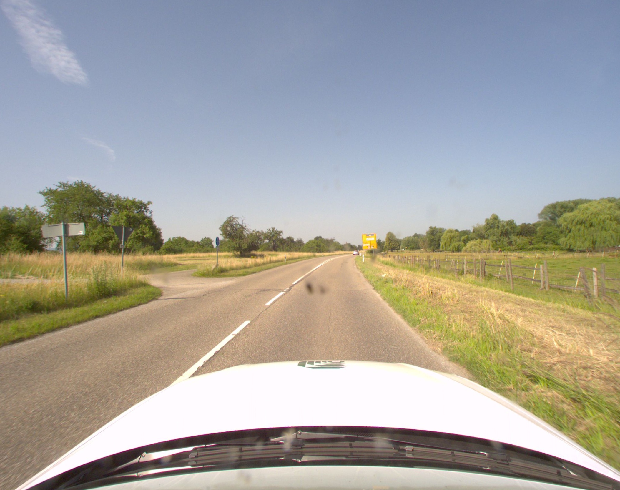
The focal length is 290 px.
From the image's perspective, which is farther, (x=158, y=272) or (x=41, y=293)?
(x=158, y=272)

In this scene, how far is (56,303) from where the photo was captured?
7.46 meters

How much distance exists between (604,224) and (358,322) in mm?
94956

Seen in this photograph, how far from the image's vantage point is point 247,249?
158 feet

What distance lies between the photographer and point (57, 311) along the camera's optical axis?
7.35m

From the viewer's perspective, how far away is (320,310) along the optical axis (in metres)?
7.53

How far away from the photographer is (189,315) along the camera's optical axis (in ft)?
23.4

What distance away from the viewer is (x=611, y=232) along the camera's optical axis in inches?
2674

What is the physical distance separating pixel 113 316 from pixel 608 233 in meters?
99.0

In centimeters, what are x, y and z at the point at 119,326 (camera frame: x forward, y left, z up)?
(613, 405, -171)

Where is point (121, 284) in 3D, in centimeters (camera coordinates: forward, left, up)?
(1069, 697, -146)

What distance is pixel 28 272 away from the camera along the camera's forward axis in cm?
1911

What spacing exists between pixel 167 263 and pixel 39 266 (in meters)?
8.36

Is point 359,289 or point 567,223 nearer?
point 359,289

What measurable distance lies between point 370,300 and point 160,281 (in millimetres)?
12344

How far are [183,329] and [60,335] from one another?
220cm

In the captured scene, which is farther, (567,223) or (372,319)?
(567,223)

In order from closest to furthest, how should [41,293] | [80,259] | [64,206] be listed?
[41,293], [80,259], [64,206]

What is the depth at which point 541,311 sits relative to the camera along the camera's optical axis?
7539 mm

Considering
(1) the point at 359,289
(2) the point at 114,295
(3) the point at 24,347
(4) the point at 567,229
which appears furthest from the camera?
(4) the point at 567,229

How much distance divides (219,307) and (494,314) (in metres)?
6.72

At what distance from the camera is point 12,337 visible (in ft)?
16.9

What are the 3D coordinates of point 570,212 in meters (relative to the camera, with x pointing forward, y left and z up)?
(77.71, -72.26, 8.70)
